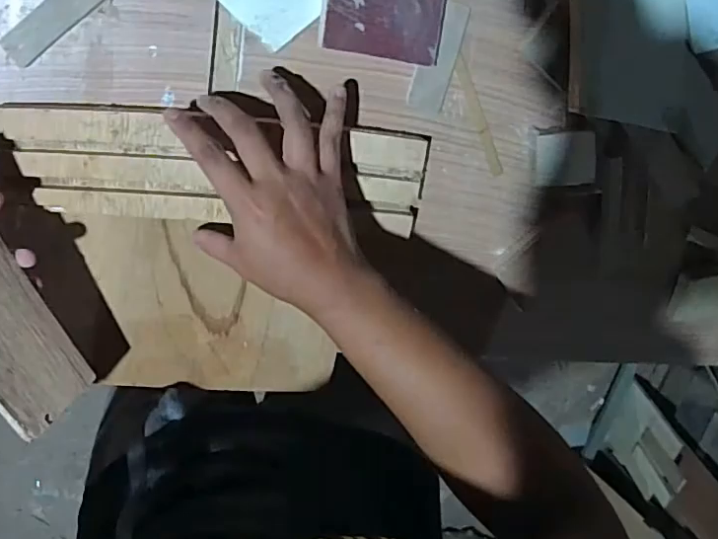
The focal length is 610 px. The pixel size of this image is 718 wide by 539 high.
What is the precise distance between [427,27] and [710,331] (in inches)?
23.88

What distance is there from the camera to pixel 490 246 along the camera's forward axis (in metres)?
0.58

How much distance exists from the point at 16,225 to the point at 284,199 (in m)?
0.23

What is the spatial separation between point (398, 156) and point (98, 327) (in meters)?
0.30

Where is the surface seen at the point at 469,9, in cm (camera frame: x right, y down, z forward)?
(10.5, -21.2, 47.4)

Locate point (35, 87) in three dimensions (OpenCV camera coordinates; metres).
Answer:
(-0.240, -0.145, 0.405)

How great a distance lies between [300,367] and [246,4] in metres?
0.34

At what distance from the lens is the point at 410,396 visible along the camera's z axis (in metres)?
0.40

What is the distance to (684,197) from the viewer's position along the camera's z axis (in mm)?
611

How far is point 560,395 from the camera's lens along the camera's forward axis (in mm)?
1820

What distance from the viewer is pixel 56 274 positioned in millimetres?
469

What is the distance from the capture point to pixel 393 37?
0.44 m

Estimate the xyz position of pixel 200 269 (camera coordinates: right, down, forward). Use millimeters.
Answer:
(-135, 0, 506)

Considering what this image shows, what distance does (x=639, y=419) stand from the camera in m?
1.84

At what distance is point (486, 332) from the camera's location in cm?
61.9

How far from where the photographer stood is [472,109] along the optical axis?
51.3cm
